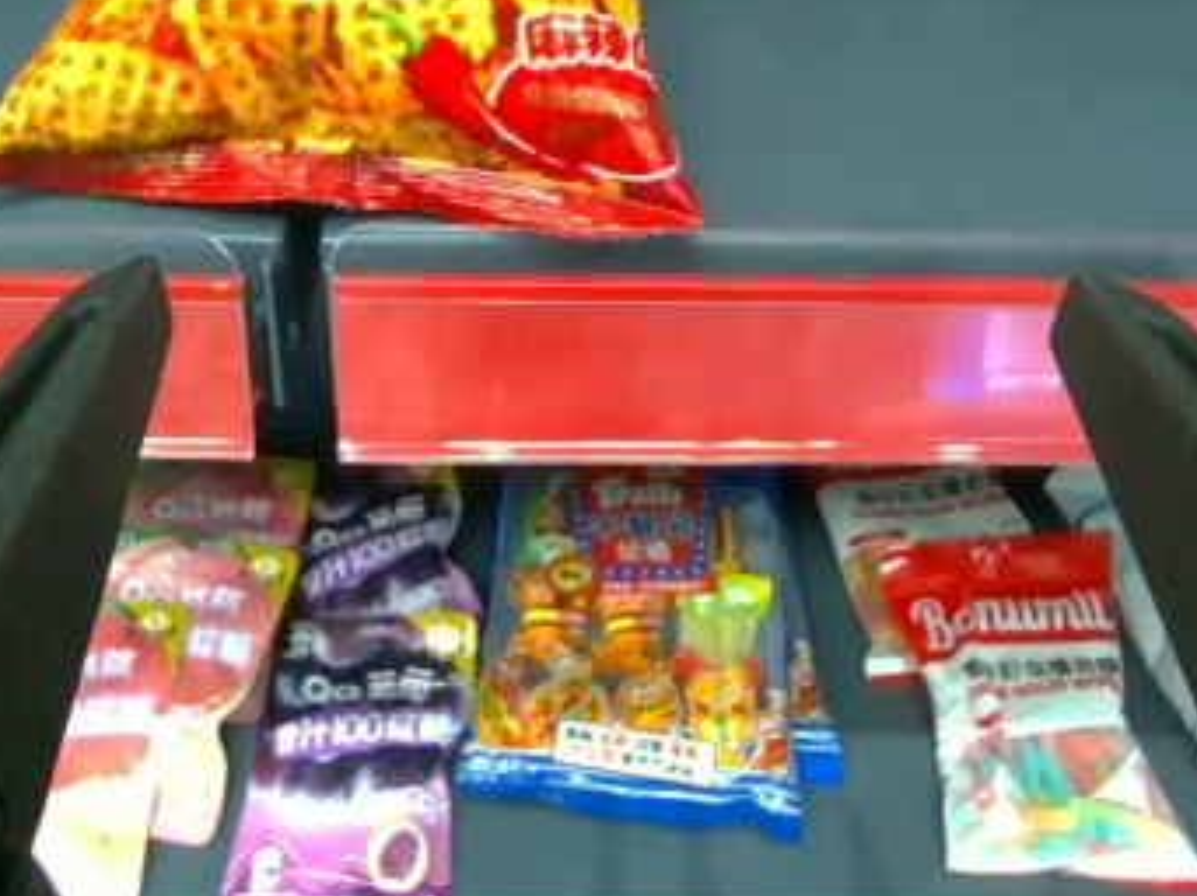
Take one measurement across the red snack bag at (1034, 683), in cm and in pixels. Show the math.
Real size ≈ 17.3 cm
Edge pixels: (1003, 541), (1077, 872)
Apparent size = √((1077 - 1003)² + (872 - 541)²) = 339 px
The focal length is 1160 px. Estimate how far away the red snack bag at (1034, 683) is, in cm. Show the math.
Distance from the camera = focal length · real size / apparent size = 1160 · 17.3 / 339 = 59.2 cm
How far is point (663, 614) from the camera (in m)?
0.62
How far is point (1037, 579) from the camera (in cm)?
64.4
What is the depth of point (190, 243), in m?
0.23
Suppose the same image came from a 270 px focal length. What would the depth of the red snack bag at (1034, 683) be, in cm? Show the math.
Distance from the camera = focal length · real size / apparent size = 270 · 17.3 / 339 = 13.8 cm
